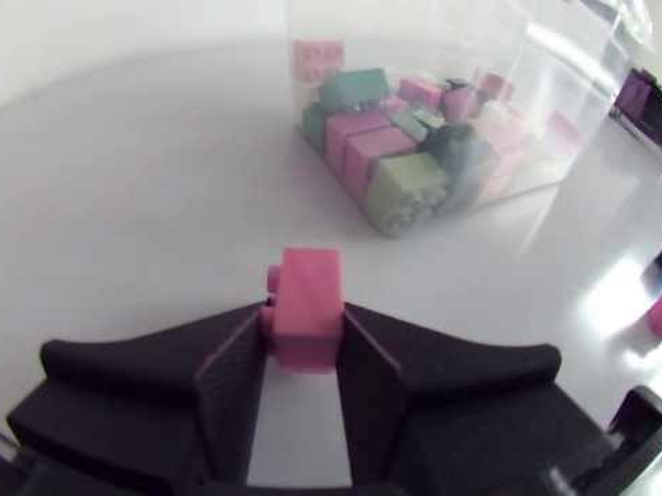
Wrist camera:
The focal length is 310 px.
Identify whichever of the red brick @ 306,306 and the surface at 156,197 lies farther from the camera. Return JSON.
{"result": "surface at 156,197"}
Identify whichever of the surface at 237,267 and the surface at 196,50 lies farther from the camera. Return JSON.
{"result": "surface at 196,50"}
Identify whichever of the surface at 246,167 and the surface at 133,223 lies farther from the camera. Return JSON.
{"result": "surface at 246,167"}
